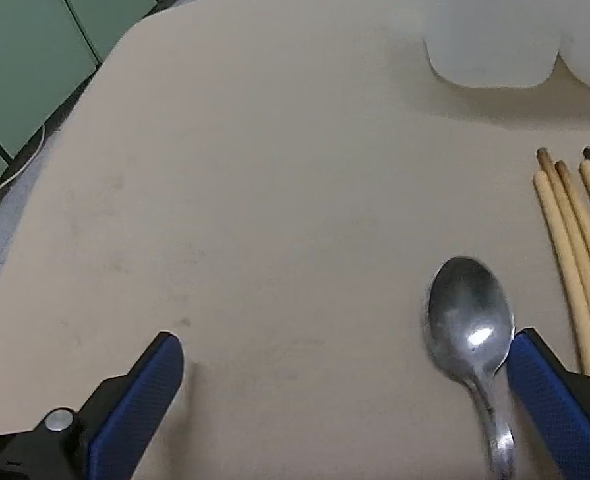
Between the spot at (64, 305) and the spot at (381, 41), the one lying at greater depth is the spot at (381, 41).
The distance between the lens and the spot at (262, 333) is 13.0 centimeters.
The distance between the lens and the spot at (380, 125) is 16.7 centimeters.
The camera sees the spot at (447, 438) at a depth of 10.0 centimeters.
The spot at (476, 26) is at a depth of 14.1 centimeters.
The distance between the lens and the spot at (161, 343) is 10.9 centimeters.
